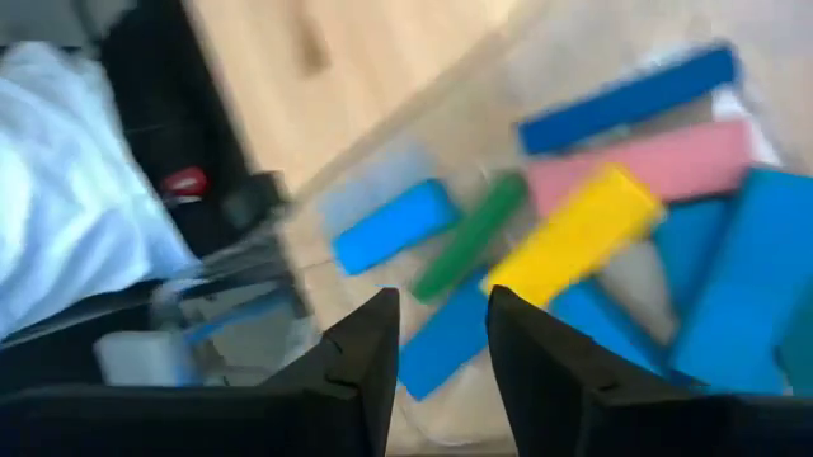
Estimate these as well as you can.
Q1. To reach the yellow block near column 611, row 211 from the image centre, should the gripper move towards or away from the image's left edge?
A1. away from

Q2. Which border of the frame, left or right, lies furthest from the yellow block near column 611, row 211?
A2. left

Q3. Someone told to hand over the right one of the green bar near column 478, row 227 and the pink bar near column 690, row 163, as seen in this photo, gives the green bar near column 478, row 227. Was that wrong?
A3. yes

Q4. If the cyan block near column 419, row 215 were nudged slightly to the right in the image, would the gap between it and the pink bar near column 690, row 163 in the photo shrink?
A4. yes

